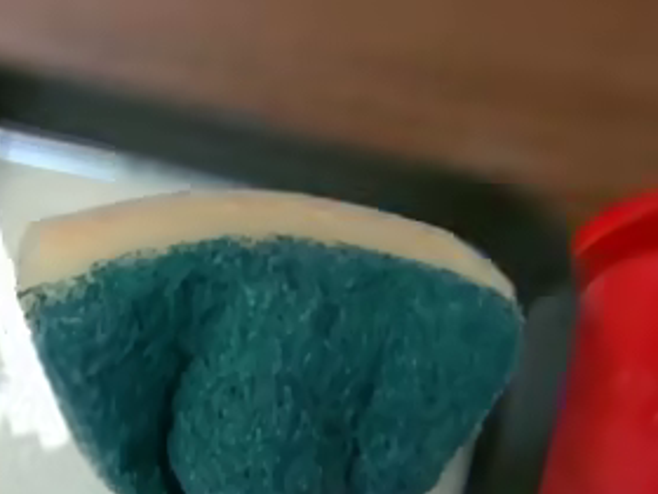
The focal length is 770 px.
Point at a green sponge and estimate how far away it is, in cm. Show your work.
Location: (278, 365)
Opposite edges: (114, 488), (385, 252)
Size in pixels = sqrt((385 - 114)^2 + (488 - 252)^2) = 359 px
Physical size ≈ 3.9 cm
Distance from the camera = focal length * physical size / size in pixels = 770 * 3.9 / 359 = 8.4 cm
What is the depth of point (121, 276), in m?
0.074
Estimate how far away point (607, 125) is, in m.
0.230
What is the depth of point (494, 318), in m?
0.087
